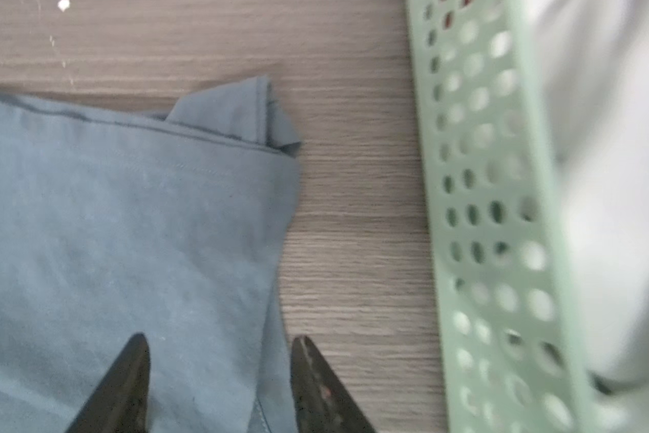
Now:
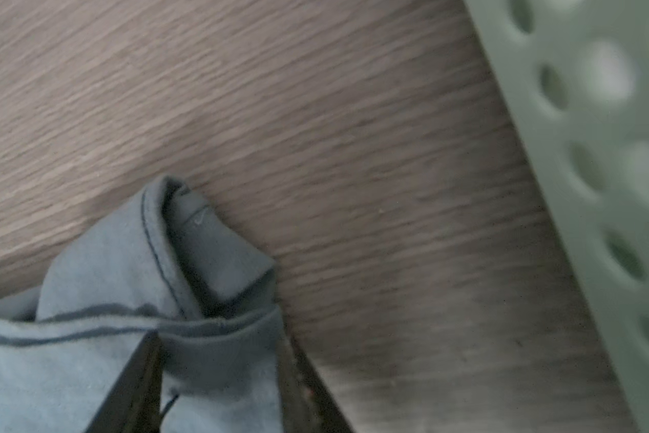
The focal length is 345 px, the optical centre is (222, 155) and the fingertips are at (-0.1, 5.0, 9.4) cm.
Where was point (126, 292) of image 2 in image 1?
[226, 124]
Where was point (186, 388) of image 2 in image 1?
[246, 183]
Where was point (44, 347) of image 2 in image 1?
[169, 136]
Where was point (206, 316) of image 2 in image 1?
[274, 149]
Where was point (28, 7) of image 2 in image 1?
out of view
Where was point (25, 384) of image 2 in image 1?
[144, 155]
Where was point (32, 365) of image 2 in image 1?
[156, 144]
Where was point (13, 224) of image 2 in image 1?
[134, 77]
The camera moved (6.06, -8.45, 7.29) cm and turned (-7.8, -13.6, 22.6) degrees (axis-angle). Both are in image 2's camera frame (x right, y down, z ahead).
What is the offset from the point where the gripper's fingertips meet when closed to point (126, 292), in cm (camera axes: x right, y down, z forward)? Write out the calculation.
Same point in image 1: (226, 124)
Lens distortion: small
Corrected for the turn = (226, 124) rotated by (7.8, 13.6, -22.6) degrees = (286, 60)
Parallax in y = 60 − 292 = -232 px
Pixels from centre = 60 − 155 = -95 px
Depth = (focal length × move down − pixels from centre × move ahead) / parallax = (345 × (-8.45) − (-95) × 7.29) / (-232) = (-2915.25 − (-692.55)) / (-232) = -2222.7 / (-232) = 9.6 cm
Right of the camera ≈ -2.7 cm
Down from the camera ≈ 3.6 cm
From the fingertips = (right, down, depth) − fingertips = (-2.7, 3.6, 9.6) − (-0.1, 5.0, 9.4) = (-2.6, -1.4, 0.2) cm
Between the fingers? maybe
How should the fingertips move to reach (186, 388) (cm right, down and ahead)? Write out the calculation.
Same point in image 1: (246, 183)
Lens distortion: small
Corrected for the turn = (246, 183) rotated by (7.8, 13.6, -22.6) degrees = (329, 109)
Parallax in y = 109 − 388 = -279 px
Pixels from centre = 109 − 155 = -46 px
Depth = (focal length × move down − pixels from centre × move ahead) / parallax = (345 × (-8.45) − (-46) × 7.29) / (-279) = (-2915.25 − (-335.34)) / (-279) = -2579.91 / (-279) = 9.2 cm
Right of the camera ≈ -1.0 cm
Down from the camera ≈ 5.8 cm
From the fingertips = (right, down, depth) − fingertips = (-1.0, 5.8, 9.2) − (-0.1, 5.0, 9.4) = (-0.9, 0.8, -0.2) cm
Between the fingers? yes
